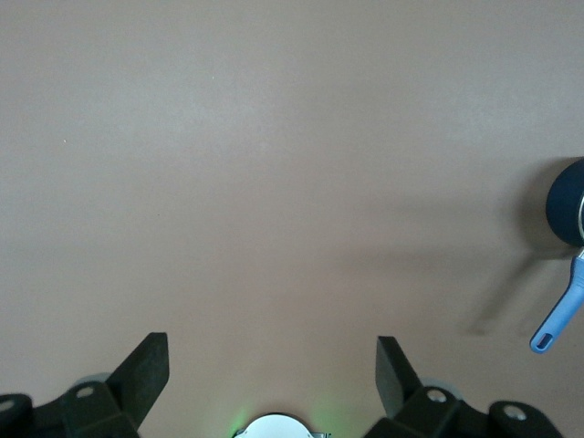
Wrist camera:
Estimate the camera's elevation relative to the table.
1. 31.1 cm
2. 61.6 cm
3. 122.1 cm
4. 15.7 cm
2
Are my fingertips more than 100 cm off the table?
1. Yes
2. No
2
